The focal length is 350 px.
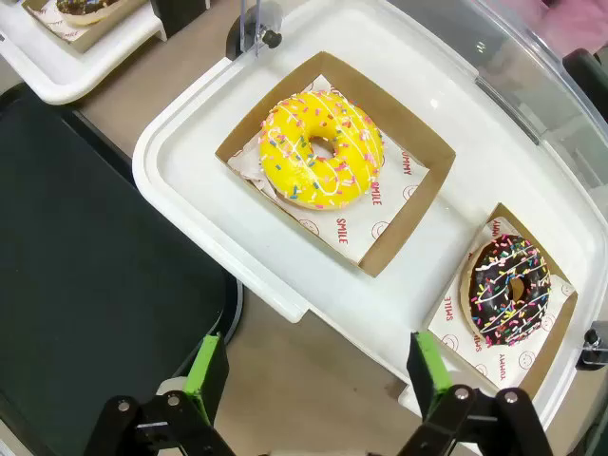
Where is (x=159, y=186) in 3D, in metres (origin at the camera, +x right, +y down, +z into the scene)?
(-0.093, -0.035, 0.218)

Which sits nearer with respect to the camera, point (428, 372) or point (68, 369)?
point (428, 372)

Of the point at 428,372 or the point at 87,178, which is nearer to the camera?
the point at 428,372

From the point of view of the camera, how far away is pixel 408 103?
25.6cm

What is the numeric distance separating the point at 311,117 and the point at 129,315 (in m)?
0.194

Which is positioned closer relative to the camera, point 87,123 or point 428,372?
point 428,372

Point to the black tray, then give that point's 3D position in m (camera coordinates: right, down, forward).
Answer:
(85,275), at (-0.170, 0.029, 0.241)

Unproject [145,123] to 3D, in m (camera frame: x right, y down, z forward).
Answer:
(-0.128, -0.097, 0.261)

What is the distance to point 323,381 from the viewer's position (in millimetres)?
227

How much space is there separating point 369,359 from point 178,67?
286mm

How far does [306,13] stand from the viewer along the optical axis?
26.3cm

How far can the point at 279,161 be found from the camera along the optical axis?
0.716ft

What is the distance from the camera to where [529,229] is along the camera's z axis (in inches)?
9.63

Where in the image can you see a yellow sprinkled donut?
(320, 150)

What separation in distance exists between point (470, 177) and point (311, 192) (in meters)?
0.136

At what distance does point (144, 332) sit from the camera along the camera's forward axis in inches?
9.12

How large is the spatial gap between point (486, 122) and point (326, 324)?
0.706 feet

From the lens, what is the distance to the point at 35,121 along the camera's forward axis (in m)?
0.269

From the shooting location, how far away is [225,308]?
23.3 centimetres
